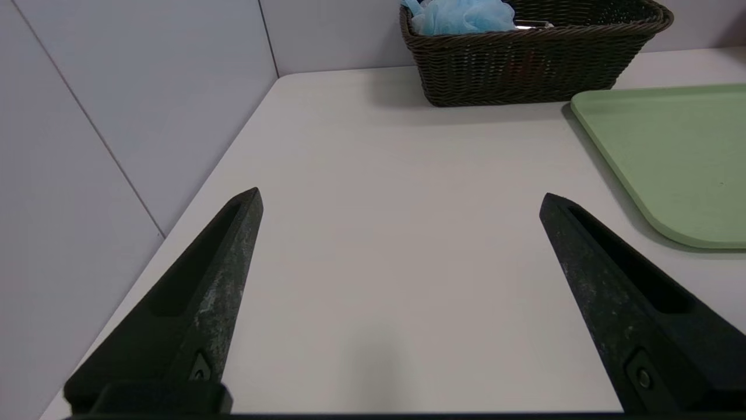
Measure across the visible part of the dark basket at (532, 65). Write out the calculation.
Real span ≈ 25.3 cm
Edge pixels: (413, 56), (643, 45)
Span in the image = √((643 − 413)² + (56 − 45)²) = 230 px
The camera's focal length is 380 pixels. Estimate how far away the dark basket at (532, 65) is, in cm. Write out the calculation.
Depth = focal length × real span / span in the image = 380 × 25.3 / 230 = 41.8 cm
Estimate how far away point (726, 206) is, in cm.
30.7
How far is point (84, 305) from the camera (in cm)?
27.1
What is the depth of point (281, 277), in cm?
30.4
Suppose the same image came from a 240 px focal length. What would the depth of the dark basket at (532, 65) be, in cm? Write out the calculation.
Depth = focal length × real span / span in the image = 240 × 25.3 / 230 = 26.4 cm
